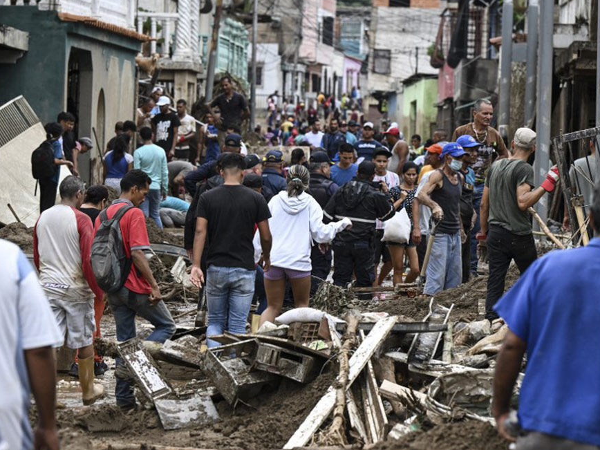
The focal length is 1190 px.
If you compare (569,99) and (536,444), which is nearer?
(536,444)

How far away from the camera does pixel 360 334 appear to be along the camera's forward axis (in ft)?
30.5

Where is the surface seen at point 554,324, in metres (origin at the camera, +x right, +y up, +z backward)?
(0.93, -0.36, -4.33)

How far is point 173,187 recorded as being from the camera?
22.6 m

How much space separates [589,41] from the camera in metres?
19.5

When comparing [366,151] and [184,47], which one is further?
[184,47]

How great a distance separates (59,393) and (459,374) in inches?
139

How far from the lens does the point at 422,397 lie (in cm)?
776

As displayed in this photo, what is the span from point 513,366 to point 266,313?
6250 millimetres

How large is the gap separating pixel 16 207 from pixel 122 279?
33.9 feet

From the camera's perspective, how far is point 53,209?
361 inches

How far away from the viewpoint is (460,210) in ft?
45.5

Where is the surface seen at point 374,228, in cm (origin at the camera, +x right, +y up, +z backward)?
(80, -4, -1272)

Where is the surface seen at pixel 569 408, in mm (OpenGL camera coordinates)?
(968, -660, -4253)

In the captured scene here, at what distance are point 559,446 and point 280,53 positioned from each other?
2737 inches

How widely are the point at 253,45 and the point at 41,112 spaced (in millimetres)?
23059

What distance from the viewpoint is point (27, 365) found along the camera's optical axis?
434 cm

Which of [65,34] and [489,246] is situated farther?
[65,34]

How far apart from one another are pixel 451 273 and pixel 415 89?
1887 inches

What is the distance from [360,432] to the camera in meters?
7.65

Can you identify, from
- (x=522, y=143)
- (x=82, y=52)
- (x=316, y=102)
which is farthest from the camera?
(x=316, y=102)

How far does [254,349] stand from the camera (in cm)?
889

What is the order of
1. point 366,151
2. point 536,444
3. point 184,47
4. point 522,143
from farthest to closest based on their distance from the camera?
point 184,47
point 366,151
point 522,143
point 536,444
